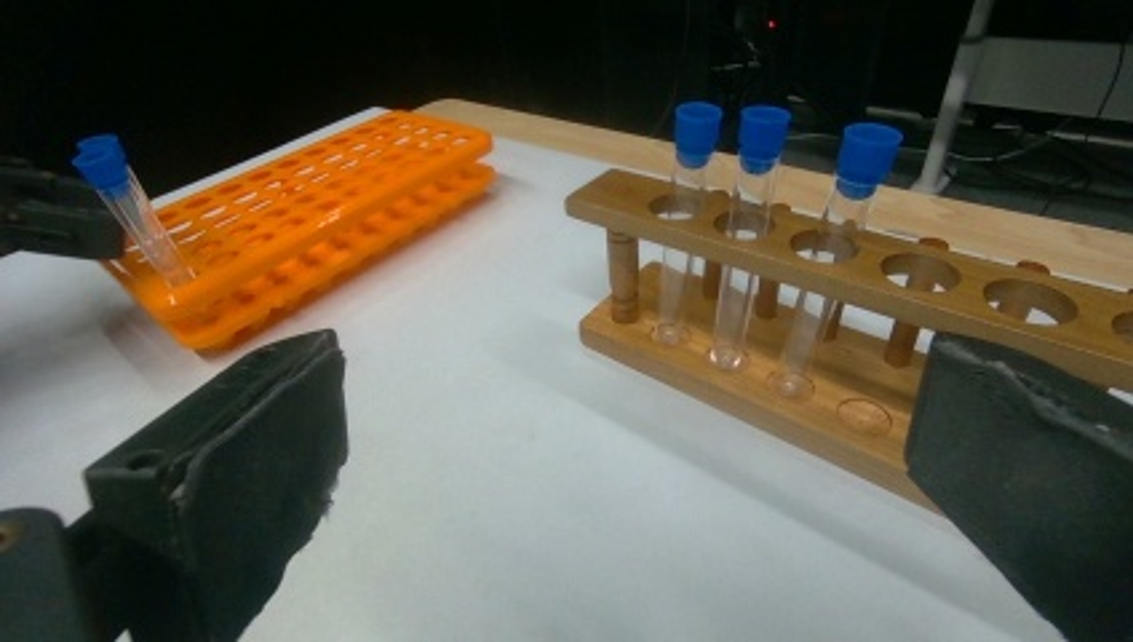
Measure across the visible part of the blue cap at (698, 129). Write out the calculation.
Physical size ≈ 2.3 cm
Edge pixels: (698, 102), (698, 167)
Size in the image = 167 - 102 = 65 px
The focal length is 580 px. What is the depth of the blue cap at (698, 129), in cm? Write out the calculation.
Depth = focal length * physical size / size in the image = 580 * 2.3 / 65 = 20.5 cm
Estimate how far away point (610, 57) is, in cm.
154.9
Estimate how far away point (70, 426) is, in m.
0.300
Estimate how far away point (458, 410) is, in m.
0.278
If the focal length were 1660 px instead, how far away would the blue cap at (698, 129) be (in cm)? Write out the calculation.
Depth = focal length * physical size / size in the image = 1660 * 2.3 / 65 = 58.7 cm
